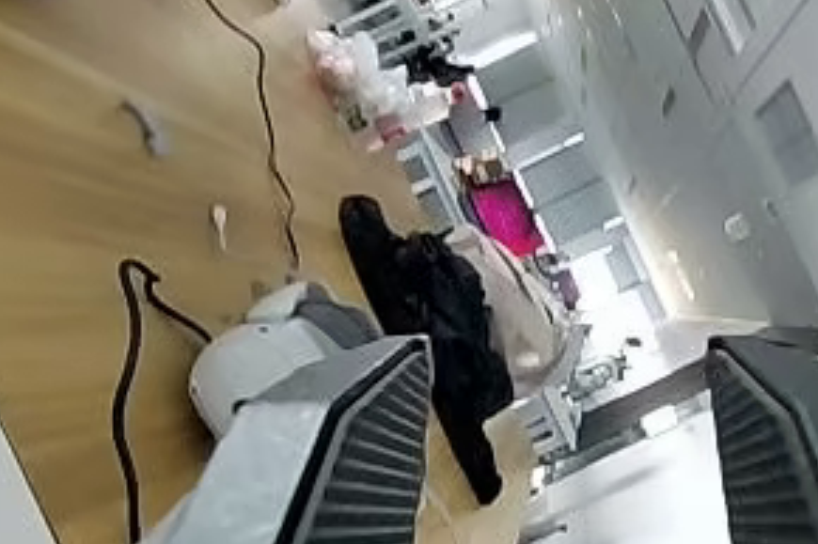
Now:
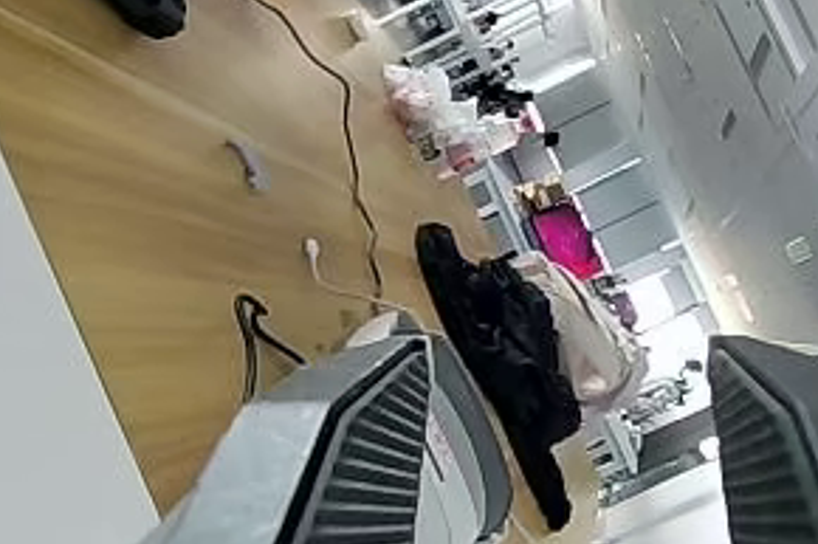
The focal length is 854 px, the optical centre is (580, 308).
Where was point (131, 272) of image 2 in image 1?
[4, 235]
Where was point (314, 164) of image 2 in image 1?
[224, 130]
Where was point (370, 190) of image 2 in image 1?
[289, 159]
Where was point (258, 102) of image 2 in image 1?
[159, 63]
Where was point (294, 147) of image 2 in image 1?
[202, 112]
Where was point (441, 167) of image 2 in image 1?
[370, 139]
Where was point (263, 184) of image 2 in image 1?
[164, 149]
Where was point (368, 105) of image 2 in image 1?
[289, 72]
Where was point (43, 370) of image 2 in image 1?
out of view
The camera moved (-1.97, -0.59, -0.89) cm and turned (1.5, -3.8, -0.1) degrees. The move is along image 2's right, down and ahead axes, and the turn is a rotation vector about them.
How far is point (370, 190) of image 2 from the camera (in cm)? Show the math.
Same point in image 1: (289, 159)
Lens distortion: small
Without the rotation = (289, 159) rotated by (-1.5, 3.8, 0.1) degrees = (352, 184)
Disparity in x = 352 - 370 = -18 px
Pixels from centre = 352 - 580 = -228 px
Depth = (focal length * move right - pixels from centre * move ahead) / disparity = (854 * (-1.97) - (-228) * (-0.89)) / (-18) = (-1682.38 - 202.92) / (-18) = -1885.3 / (-18) = 104.7 cm
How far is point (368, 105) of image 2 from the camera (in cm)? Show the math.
Same point in image 1: (289, 72)
Lens distortion: small
Without the rotation = (289, 72) rotated by (-1.5, 3.8, 0.1) degrees = (353, 100)
Disparity in x = 353 - 368 = -15 px
Pixels from centre = 353 - 580 = -227 px
Depth = (focal length * move right - pixels from centre * move ahead) / disparity = (854 * (-1.97) - (-227) * (-0.89)) / (-15) = (-1682.38 - 202.03) / (-15) = -1884.41 / (-15) = 125.6 cm
